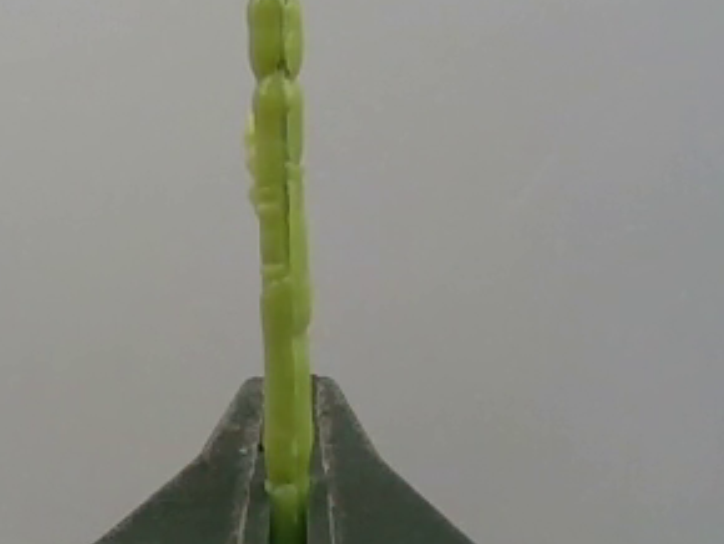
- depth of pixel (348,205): 468 mm
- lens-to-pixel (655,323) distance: 435 mm
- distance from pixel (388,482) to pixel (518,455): 370 mm
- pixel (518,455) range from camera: 460 mm
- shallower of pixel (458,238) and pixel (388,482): pixel (388,482)
